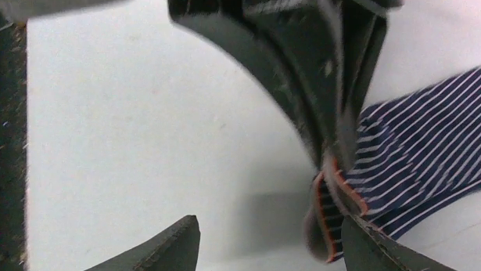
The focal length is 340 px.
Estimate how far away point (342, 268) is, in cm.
22.6
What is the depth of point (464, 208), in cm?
28.9
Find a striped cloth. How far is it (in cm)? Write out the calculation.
Pixel: (444, 149)
Edge pixels: (375, 104), (431, 214)
Span in pixels = sqrt((431 - 375)^2 + (214 - 104)^2) = 123 px
Real span: about 9.4 cm
Distance = focal length * real span / span in pixels = 340 * 9.4 / 123 = 26.0 cm
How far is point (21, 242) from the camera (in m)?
0.166
